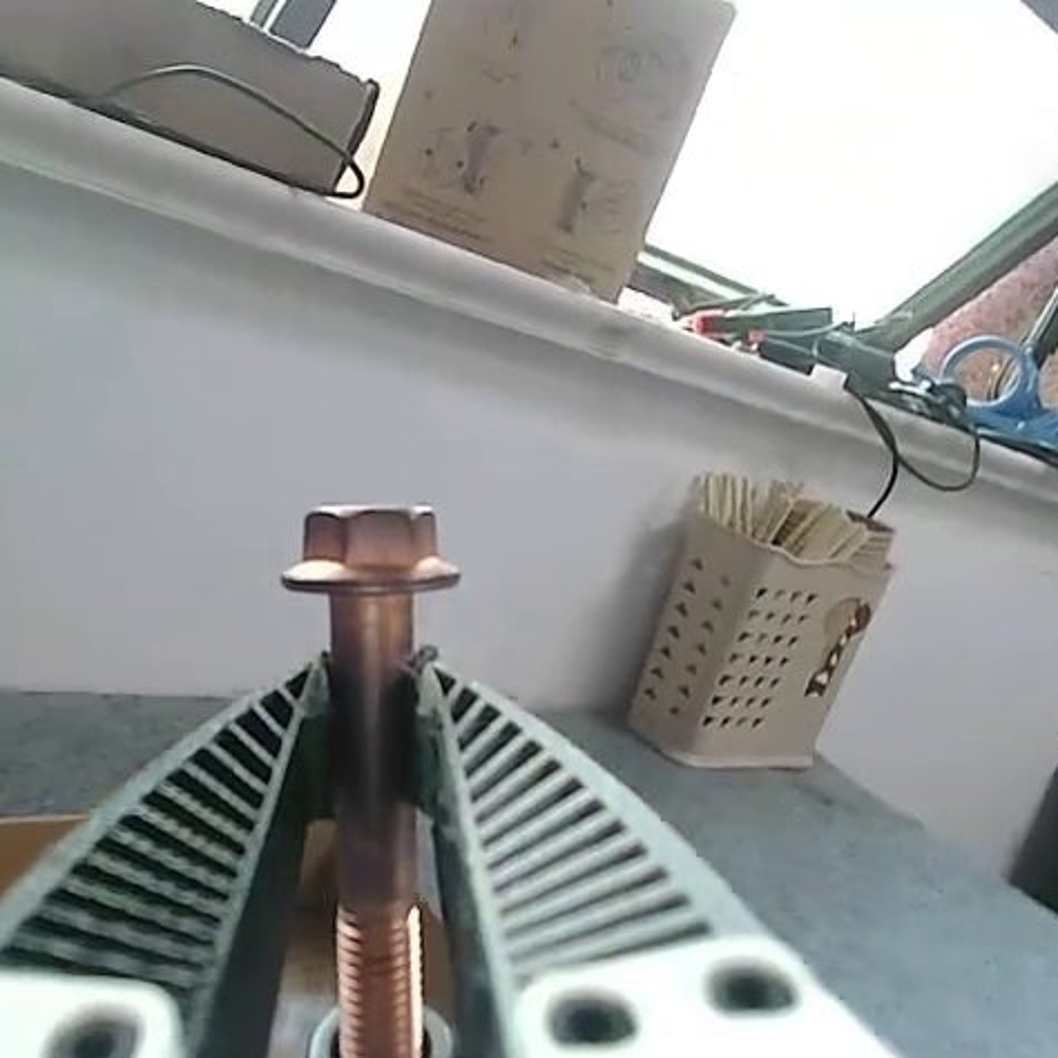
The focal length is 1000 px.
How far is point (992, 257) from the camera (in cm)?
79.6
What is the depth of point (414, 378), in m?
0.519
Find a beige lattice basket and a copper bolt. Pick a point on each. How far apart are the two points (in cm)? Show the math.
Beige lattice basket: at (760, 630), depth ~ 59.8 cm
Copper bolt: at (369, 556), depth ~ 11.7 cm
Offset across the image ~ 21.8 cm
Depth offset = 59.8 - 11.7 = 48.1 cm
Total distance = sqrt(offset across the image**2 + depth offset**2) = sqrt(21.8**2 + 48.1**2) = 52.8 cm
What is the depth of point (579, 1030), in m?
0.073
